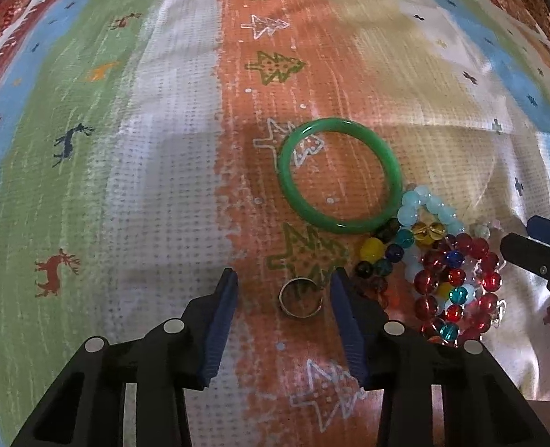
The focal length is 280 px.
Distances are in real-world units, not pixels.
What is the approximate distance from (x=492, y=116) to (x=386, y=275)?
192 mm

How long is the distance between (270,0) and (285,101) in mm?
149

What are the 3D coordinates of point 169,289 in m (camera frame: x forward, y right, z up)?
(0.120, -0.050, -0.031)

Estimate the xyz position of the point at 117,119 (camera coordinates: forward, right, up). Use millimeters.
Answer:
(149, -104, 67)

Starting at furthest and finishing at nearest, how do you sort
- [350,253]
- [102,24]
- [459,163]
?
1. [102,24]
2. [459,163]
3. [350,253]

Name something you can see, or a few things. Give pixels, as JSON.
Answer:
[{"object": "green bangle", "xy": [340, 175]}, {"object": "small metal ring", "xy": [299, 297]}]

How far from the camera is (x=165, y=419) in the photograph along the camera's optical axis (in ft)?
0.152

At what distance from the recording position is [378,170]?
6.11 inches

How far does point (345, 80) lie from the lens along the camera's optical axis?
175 millimetres

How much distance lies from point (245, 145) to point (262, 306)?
8.9 centimetres

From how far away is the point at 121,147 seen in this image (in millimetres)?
142

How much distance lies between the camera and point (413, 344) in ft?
0.220

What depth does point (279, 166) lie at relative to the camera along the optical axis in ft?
0.489

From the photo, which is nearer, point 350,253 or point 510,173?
point 350,253

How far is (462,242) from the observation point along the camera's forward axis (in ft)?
0.427

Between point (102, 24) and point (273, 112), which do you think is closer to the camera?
point (273, 112)

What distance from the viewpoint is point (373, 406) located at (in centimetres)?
11.0

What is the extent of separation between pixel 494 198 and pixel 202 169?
201 millimetres
